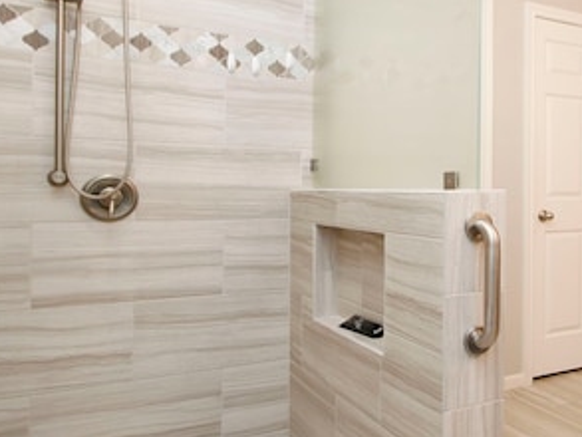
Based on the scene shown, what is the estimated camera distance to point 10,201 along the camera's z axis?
203 centimetres

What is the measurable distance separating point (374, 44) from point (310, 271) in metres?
0.88

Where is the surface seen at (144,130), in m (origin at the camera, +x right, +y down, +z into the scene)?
(-0.51, -0.33, 2.14)

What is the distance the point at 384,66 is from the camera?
1.76 m

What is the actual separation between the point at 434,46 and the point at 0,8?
4.73 feet

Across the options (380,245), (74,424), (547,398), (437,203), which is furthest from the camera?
(547,398)

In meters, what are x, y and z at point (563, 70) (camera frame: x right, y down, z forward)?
(1.57, -0.85, 2.84)

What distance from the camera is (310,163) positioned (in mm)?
2342

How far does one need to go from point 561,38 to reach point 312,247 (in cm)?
199

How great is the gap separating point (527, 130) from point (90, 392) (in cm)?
233

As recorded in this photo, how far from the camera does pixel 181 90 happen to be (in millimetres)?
2170

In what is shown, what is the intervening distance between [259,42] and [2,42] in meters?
0.85

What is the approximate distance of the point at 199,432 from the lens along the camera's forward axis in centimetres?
226

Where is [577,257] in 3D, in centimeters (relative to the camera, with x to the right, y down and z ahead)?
(167, 23, 292)

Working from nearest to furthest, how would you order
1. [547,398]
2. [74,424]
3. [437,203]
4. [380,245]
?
[437,203], [380,245], [74,424], [547,398]

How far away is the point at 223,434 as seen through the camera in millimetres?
2283

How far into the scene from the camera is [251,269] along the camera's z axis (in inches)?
90.0

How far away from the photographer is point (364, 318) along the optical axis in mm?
1889

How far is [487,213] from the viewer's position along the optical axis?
1.32m

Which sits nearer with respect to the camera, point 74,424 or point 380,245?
point 380,245

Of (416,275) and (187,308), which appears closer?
(416,275)

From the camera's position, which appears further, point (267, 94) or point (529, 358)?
point (529, 358)

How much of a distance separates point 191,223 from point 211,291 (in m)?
0.28
